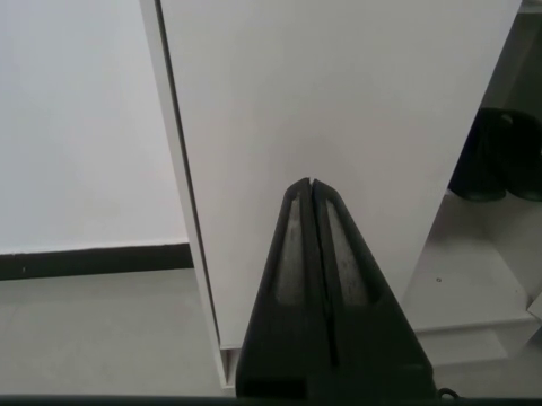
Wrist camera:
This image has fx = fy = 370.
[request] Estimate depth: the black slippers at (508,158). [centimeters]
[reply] 47.2 cm, roughly.
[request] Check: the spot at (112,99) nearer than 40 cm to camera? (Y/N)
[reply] N
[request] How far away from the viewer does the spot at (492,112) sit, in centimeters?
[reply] It's 52.8 cm away.
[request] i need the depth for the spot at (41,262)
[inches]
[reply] 29.4 in, roughly.
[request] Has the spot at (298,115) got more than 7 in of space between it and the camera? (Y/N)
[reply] Y
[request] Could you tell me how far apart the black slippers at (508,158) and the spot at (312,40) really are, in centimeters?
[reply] My estimate is 36.7 cm.
